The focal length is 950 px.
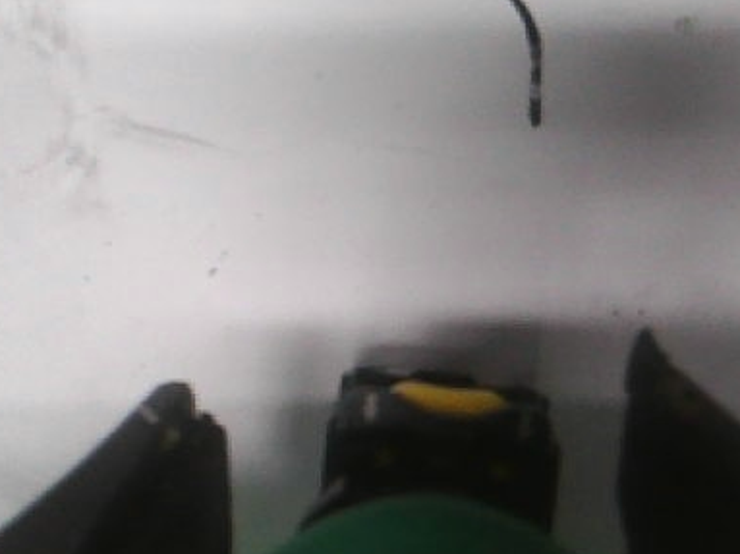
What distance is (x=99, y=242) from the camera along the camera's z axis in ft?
0.511

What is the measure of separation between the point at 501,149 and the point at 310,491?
0.204 ft

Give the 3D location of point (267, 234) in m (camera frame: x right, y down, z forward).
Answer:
(-0.017, -0.007, 0.154)

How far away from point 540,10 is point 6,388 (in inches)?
4.13

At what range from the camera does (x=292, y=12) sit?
0.152 meters

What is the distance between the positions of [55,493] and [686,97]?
0.110 m

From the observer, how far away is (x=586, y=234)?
5.98 inches

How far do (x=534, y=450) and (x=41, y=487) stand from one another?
88 mm

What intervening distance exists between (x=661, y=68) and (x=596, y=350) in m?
0.046

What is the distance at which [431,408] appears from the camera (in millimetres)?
105

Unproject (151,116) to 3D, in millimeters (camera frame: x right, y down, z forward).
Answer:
(-35, -26, 154)

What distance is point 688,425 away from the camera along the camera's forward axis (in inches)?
3.81

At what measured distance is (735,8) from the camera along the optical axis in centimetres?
14.8

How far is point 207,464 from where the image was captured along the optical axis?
0.114m

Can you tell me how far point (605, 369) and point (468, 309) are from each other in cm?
2.4

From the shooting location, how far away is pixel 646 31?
0.149 m

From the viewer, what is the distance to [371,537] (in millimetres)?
80

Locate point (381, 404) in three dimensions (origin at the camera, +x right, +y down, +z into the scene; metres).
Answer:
(0.001, 0.014, 0.106)
